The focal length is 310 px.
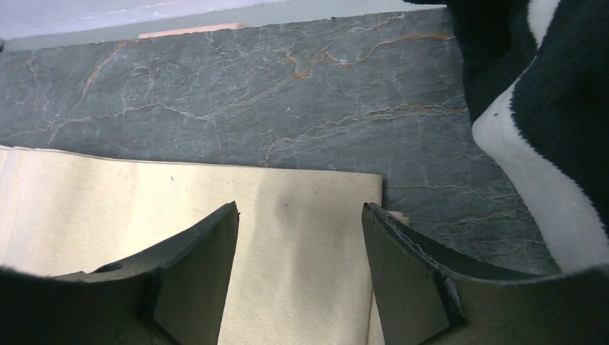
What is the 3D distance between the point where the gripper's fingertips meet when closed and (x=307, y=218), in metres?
0.03

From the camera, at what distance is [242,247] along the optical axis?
19.0 cm

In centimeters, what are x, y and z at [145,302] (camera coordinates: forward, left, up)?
(6.2, 3.2, -2.6)

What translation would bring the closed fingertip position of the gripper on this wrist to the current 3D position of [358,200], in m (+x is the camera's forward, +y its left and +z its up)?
(0.015, -0.031, 0.003)

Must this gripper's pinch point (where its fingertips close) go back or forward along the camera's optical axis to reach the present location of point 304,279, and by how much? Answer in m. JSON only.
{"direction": "forward", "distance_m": 0.019}

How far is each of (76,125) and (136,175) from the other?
0.447 ft

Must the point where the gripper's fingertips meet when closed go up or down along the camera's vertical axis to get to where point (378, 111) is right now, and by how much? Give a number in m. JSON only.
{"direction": "up", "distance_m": 0.051}

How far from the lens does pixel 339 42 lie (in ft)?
0.63

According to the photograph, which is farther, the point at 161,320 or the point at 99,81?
the point at 99,81

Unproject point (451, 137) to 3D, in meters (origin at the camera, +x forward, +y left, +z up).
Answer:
(0.151, -0.072, 0.018)

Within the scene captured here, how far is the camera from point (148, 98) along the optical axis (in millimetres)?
267

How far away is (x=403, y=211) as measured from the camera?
0.15 meters

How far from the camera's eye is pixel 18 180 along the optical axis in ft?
0.87

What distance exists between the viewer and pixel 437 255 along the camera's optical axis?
8.4 centimetres

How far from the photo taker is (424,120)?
0.520 feet

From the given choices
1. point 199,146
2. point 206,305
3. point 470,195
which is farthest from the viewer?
point 199,146

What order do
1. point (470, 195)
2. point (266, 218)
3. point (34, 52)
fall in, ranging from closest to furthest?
point (470, 195), point (266, 218), point (34, 52)

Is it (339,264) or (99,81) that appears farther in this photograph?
(99,81)

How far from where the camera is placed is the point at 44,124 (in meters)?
0.34

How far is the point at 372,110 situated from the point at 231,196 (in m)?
0.10

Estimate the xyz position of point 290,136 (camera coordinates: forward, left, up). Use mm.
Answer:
(193, 8, 23)

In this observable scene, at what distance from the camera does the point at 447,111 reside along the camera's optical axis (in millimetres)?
155

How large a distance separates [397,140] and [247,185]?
96mm

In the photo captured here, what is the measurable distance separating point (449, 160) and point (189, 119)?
184 mm

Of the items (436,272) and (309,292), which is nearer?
(436,272)

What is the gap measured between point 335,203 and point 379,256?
0.06 metres

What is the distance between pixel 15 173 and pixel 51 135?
0.08 meters
